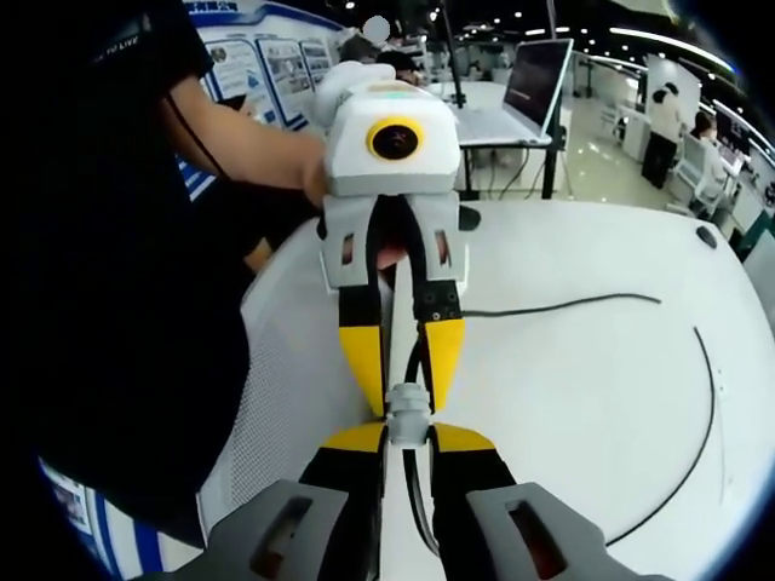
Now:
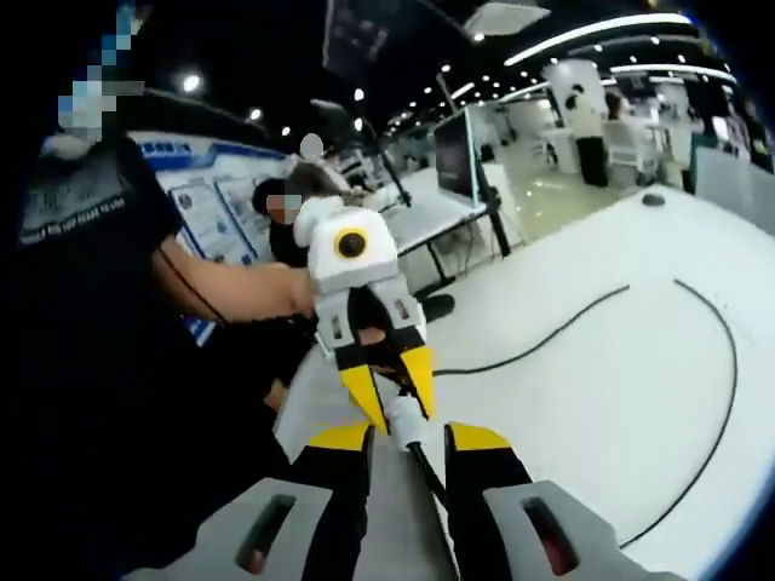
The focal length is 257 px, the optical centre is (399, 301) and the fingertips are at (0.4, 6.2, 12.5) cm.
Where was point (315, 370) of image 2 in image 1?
[306, 247]
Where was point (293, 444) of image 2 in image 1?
[259, 321]
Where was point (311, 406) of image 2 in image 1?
[290, 284]
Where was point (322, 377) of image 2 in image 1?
[311, 256]
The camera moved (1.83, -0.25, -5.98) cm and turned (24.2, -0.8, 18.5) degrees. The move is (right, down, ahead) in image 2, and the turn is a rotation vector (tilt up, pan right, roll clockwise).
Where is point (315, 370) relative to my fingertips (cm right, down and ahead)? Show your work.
In image 1: (306, 247)
Lens distortion: too large to triangulate
Estimated depth ≈ 35.2 cm
Right of the camera ≈ -12.3 cm
Down from the camera ≈ 10.1 cm
Offset = (right, down, depth) − fingertips = (-12.3, 10.1, 35.2) − (0.4, 6.2, 12.5) = (-12.7, 3.9, 22.7) cm
If I closed now, would that point be between the fingertips? no
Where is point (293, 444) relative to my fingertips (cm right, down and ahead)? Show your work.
In image 1: (259, 321)
Lens distortion: too large to triangulate
Estimated depth ≈ 25.9 cm
Right of the camera ≈ -12.9 cm
Down from the camera ≈ 17.5 cm
Offset = (right, down, depth) − fingertips = (-12.9, 17.5, 25.9) − (0.4, 6.2, 12.5) = (-13.3, 11.3, 13.4) cm
If I closed now, would that point be between the fingertips? no
